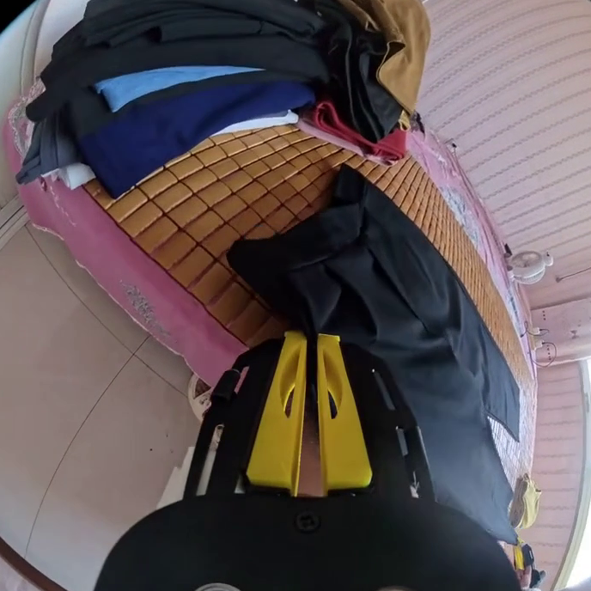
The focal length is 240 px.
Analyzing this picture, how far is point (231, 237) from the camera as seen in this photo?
0.239m

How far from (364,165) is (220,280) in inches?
16.12

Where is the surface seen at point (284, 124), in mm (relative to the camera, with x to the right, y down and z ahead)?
(-23, -288, 355)

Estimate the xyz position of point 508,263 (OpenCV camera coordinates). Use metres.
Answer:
(1.268, -0.246, 1.107)

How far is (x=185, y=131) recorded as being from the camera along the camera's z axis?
20.8cm

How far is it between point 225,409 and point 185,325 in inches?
7.63

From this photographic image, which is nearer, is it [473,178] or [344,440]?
[344,440]

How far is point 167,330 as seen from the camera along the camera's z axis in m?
0.298

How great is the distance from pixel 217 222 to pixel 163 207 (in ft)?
0.187

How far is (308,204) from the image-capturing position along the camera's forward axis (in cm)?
31.6

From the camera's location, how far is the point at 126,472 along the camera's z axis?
16.70 inches

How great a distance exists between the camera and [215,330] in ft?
0.718

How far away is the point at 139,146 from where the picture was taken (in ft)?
0.581

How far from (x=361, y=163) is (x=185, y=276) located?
1.388ft

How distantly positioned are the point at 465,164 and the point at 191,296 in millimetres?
2022

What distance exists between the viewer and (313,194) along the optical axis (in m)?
0.327

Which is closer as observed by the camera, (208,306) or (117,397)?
(208,306)

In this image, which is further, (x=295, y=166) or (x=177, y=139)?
(x=295, y=166)

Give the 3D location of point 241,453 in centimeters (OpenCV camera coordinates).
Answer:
(-1.7, 4.6, 6.0)

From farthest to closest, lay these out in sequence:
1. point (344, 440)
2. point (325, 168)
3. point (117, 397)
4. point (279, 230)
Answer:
point (117, 397)
point (325, 168)
point (279, 230)
point (344, 440)

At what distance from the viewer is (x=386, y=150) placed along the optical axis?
40.0 cm

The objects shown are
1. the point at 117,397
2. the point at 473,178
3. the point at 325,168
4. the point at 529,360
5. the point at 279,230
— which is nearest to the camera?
the point at 279,230

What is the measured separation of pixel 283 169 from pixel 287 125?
127 millimetres
